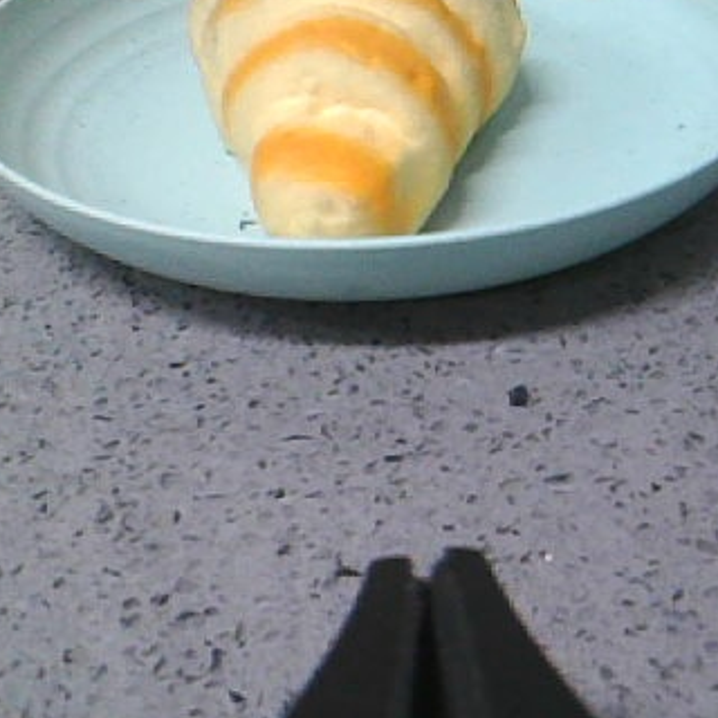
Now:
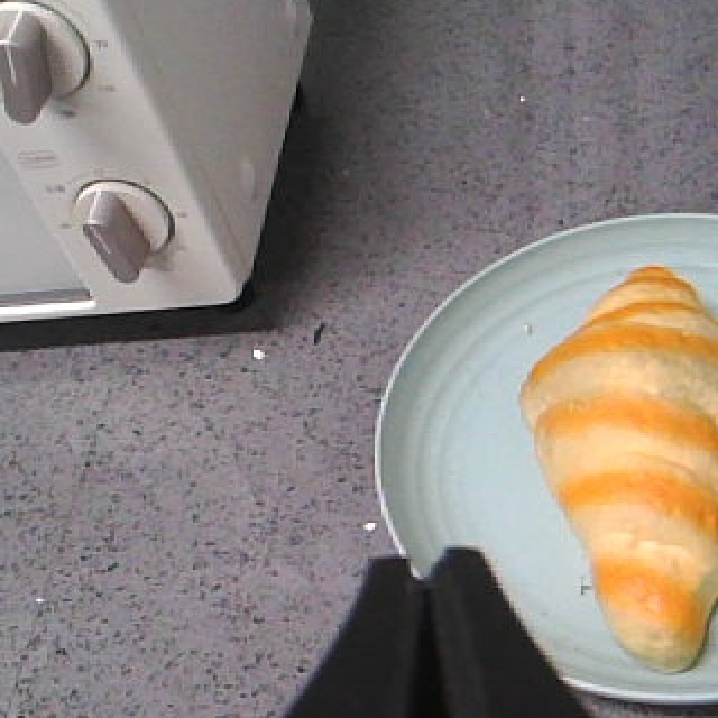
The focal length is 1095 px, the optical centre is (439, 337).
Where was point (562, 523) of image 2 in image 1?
[227, 161]
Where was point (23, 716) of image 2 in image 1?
out of view
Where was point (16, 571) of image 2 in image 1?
out of view
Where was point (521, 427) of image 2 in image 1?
[194, 89]
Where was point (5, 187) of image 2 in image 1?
out of view
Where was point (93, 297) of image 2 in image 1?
out of view
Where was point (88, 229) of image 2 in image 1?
out of view
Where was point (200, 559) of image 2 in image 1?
out of view
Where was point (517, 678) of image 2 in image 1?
on the gripper
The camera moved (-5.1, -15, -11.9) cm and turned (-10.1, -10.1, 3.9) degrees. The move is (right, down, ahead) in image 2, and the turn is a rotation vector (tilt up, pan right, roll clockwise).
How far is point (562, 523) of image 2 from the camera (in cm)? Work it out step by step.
Same point in image 1: (227, 161)
Lens distortion: small
Without the rotation = (227, 161) rotated by (10.1, 10.1, -3.9) degrees = (400, -31)
Disparity in y = -31 − 523 = -554 px
Pixels from centre = -31 − 337 = -368 px
Depth = (focal length × move down − pixels from centre × move ahead) ÷ disparity = (1095 × (-15) − (-368) × (-11.9)) ÷ (-554) = (-16425 − 4379.2) ÷ (-554) = -20804.2 ÷ (-554) = 37.6 cm
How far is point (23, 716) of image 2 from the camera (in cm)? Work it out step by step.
Same point in image 1: out of view, so can't triangulate
Estimated depth ≈ 37.2 cm
